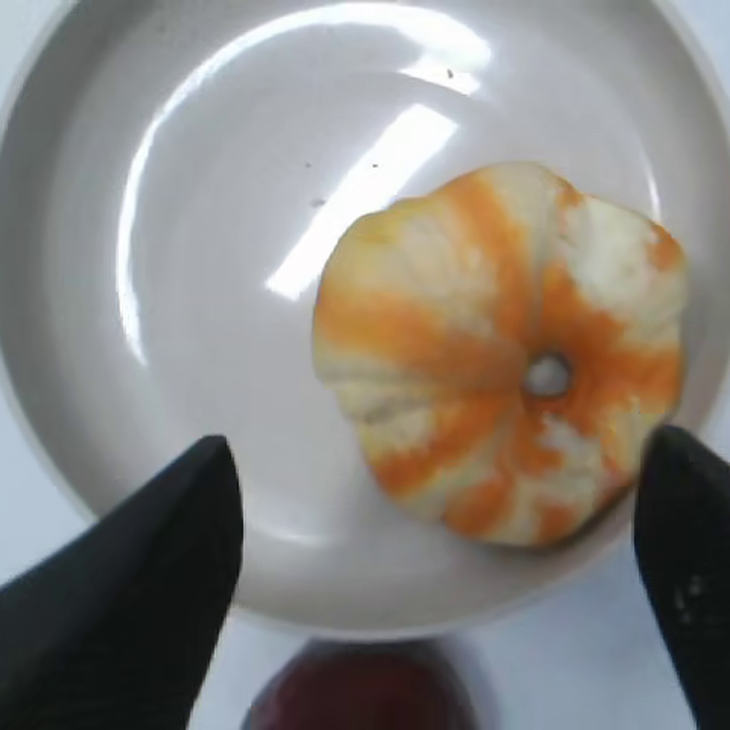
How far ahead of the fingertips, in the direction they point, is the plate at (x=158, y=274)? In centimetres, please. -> 11.3 cm forward.
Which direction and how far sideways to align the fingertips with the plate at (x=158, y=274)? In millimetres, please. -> Something like 82 mm left.
